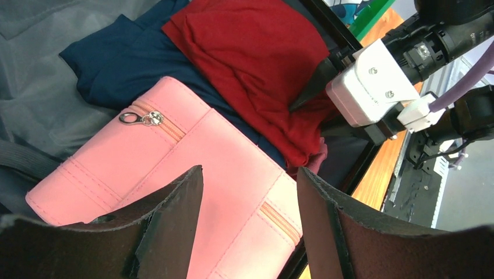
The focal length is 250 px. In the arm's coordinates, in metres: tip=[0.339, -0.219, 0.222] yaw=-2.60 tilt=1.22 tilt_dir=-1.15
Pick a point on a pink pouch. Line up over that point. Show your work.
Pink pouch: pixel (163, 156)
Going straight down, the gripper lands at: (225, 184)
Offset right in the picture ≈ -0.050 m
Offset up in the picture ≈ 0.018 m
Picture right, in the arm's axes = (cos(yaw), sin(yaw)) = (cos(-2.60), sin(-2.60)) = (-0.857, -0.516)
Picture up, in the arm's axes = (-sin(yaw), cos(yaw)) = (0.516, -0.857)
Move = offset right * picture right + offset up * picture up = -0.050 * (-0.857, -0.516) + 0.018 * (0.516, -0.857) = (0.052, 0.010) m
Goal = tip + move = (0.339, -0.219) + (0.052, 0.010) = (0.391, -0.209) m
Length of the move = sqrt(0.052^2 + 0.010^2) = 0.053 m
Lined up already (within 0.02 m)? 0.053 >= 0.02, so no
